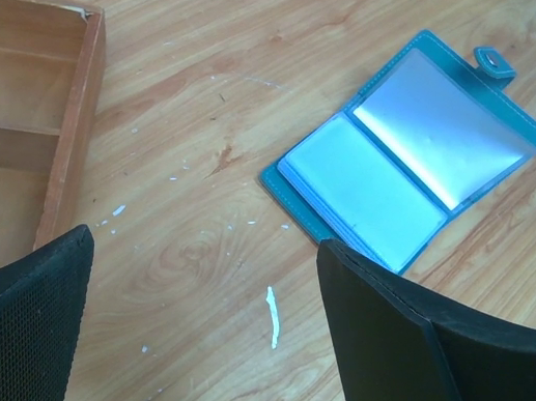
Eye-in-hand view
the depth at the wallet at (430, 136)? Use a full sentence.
The camera depth at the wallet at (430, 136) is 0.28 m.
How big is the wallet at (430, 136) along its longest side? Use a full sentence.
At full length, the wallet at (430, 136) measures close to 0.15 m.
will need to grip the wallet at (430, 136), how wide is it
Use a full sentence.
The real width of the wallet at (430, 136) is roughly 0.10 m.
